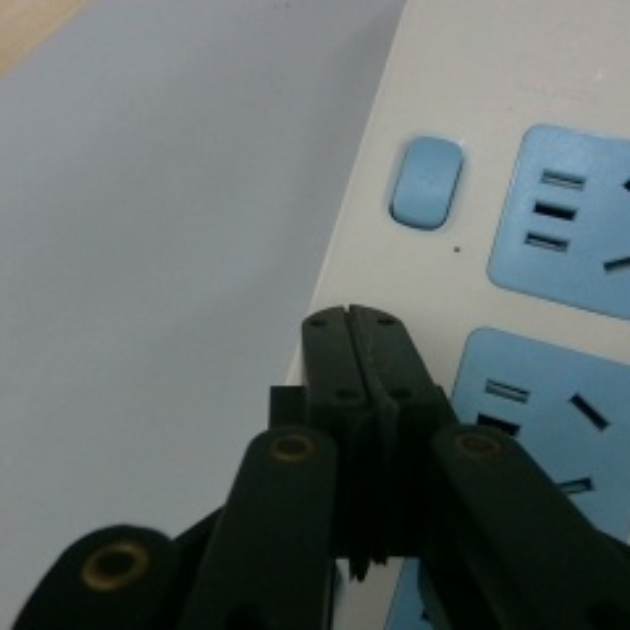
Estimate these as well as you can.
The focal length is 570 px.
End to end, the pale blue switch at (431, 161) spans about 19 millimetres.
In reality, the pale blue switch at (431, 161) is 11 millimetres wide.
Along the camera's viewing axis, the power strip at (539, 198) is 110 millimetres out.
